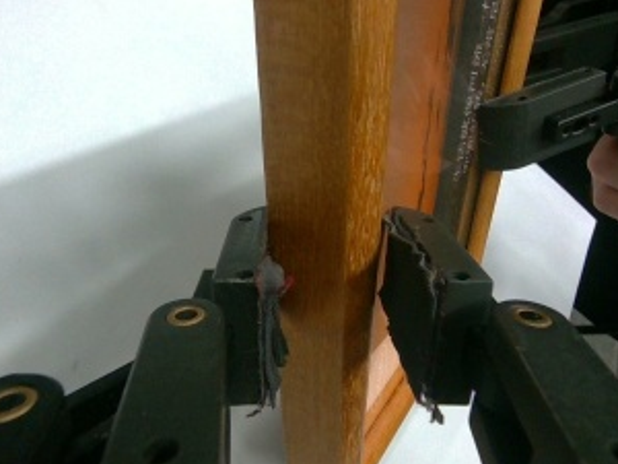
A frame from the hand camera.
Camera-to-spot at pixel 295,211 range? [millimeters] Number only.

89

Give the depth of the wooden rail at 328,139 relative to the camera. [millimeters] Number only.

79

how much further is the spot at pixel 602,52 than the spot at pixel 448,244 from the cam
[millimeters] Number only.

102

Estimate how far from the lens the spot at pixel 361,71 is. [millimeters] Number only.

73

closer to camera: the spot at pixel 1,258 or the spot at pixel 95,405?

spot at pixel 95,405

